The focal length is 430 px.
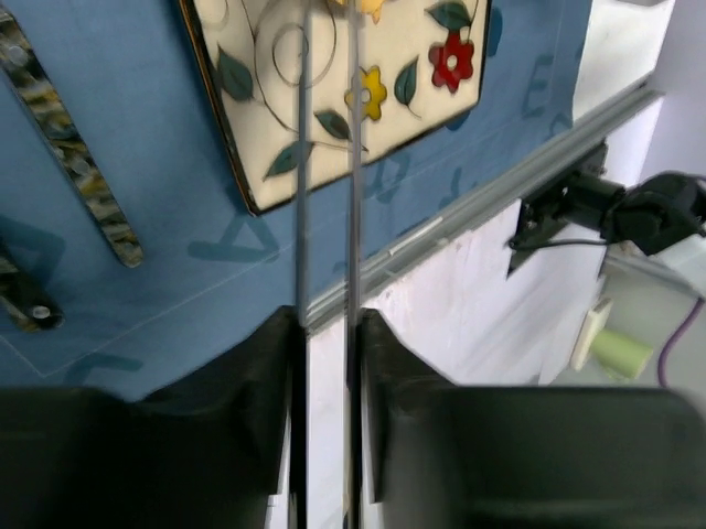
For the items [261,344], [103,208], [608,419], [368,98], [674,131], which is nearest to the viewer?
[608,419]

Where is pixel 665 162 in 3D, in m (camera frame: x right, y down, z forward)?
(0.536, -0.177, 0.715)

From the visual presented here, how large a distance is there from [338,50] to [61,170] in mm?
156

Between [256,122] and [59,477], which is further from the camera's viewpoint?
[256,122]

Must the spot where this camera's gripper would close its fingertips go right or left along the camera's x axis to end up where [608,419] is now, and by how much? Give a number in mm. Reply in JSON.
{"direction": "right", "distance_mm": 25}

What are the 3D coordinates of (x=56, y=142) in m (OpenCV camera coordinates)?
(-0.119, -0.052, 0.177)

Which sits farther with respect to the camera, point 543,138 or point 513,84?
point 543,138

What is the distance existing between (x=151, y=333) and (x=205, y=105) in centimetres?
13.3

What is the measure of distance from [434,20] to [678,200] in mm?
350

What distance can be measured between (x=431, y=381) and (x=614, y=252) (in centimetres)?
93.8

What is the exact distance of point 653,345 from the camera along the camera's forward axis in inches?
36.43

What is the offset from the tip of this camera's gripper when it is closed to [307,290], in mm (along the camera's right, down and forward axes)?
(-22, -1, 173)

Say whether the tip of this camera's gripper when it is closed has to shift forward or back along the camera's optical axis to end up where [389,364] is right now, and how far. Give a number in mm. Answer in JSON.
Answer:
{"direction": "back", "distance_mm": 56}

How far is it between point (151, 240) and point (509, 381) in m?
0.72

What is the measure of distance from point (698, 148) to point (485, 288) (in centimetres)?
45.7

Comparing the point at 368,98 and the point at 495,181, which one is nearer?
the point at 368,98

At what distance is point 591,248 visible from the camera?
2.520 feet

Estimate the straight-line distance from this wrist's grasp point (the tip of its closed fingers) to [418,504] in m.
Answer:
0.10

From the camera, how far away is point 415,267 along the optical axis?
0.41 m

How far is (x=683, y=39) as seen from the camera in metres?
0.61

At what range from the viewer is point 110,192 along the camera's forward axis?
20.4cm

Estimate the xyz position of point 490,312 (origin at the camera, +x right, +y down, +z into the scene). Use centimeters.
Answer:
(19.6, 5.9, 58.1)

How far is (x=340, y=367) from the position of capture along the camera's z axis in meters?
0.39

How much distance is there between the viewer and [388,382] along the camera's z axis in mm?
82

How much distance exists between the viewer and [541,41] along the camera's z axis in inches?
15.29

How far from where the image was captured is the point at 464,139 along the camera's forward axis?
372 mm

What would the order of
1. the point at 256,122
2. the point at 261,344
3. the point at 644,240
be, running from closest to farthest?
1. the point at 261,344
2. the point at 256,122
3. the point at 644,240
